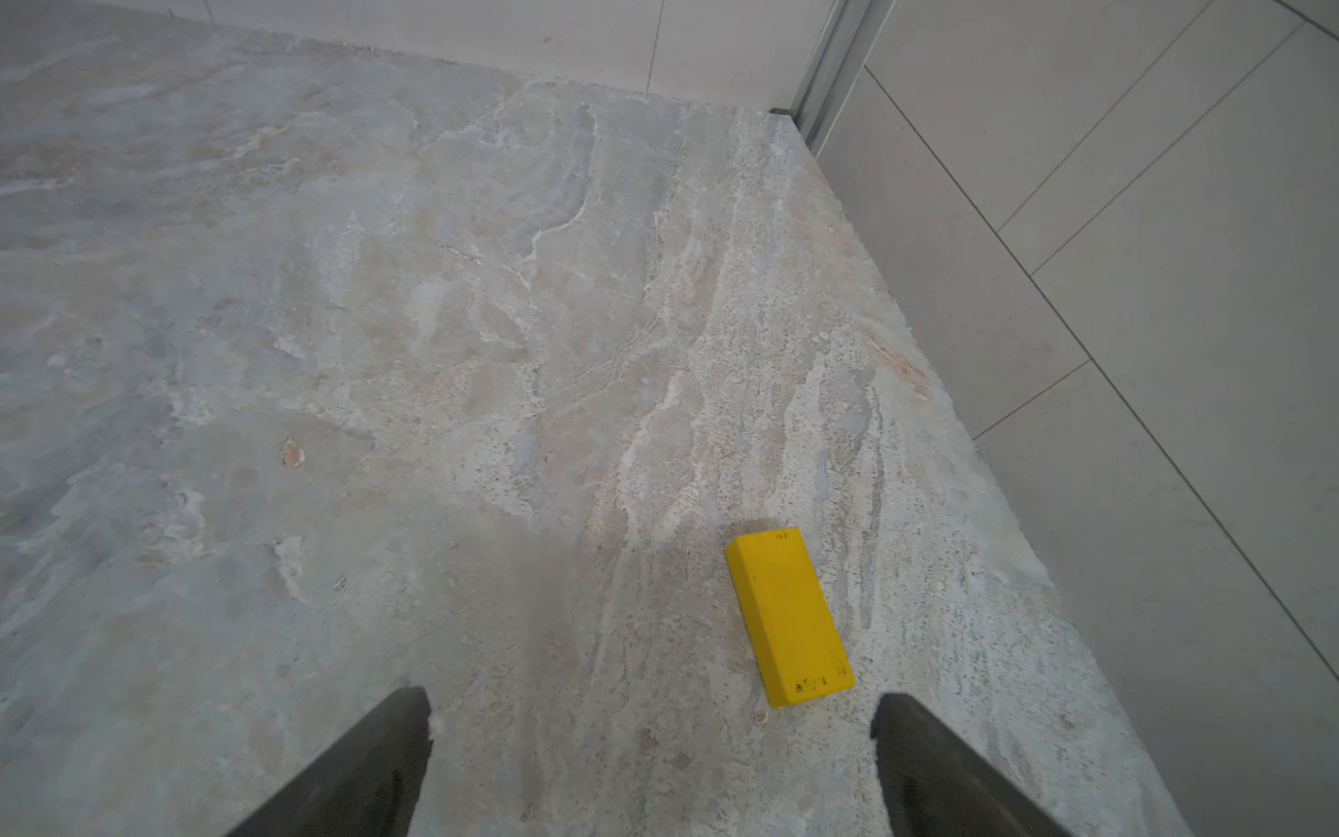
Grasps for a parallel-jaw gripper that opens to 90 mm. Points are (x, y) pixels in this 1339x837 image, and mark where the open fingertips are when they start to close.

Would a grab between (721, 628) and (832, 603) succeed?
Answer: Yes

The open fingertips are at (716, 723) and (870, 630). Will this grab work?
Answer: Yes

